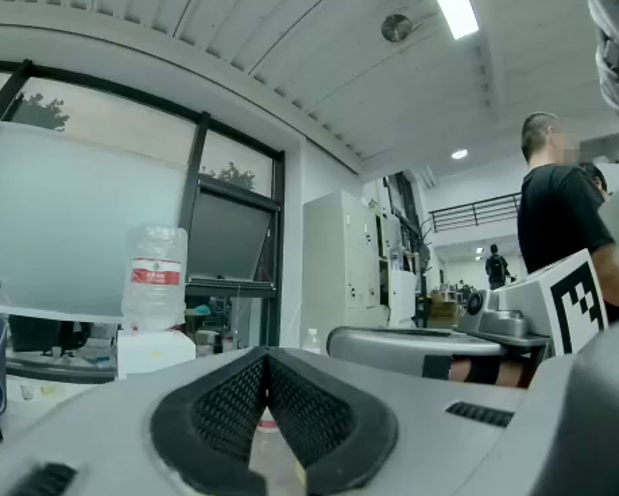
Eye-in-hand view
Which sits closer to the camera, the bottle at pixel (158, 276) or the point at (270, 189), in this frame? Answer in a sentence.

Of the two, the bottle at pixel (158, 276) and the point at (270, 189), the one nearest the camera is the bottle at pixel (158, 276).

Say how far the bottle at pixel (158, 276) is from the point at (201, 116). Answer in a sentence.

A straight line from the bottle at pixel (158, 276) to the point at (201, 116) would be 5.2 feet long.

depth from camera for the point at (267, 232)
Answer in a sentence.

The depth of the point at (267, 232) is 6.5 feet.

How far away does the point at (201, 116) sit from the point where this was shot? Answer in a sentence.

As far as I can tell, the point at (201, 116) is 4.7 feet from the camera.

Find the distance between the point at (150, 167) and the camera. Answer in a sentence.

In this image, the depth of the point at (150, 167) is roughly 3.8 feet.

The point at (354, 255) vs the point at (351, 167), which is nearer the lens? Answer in a sentence.

When the point at (354, 255) and the point at (351, 167) are compared by distance to the camera, the closer is the point at (354, 255).

Say the depth of the point at (399, 225). Answer in a sentence.

Along the camera's viewing axis, the point at (399, 225) is 8.0 feet out.

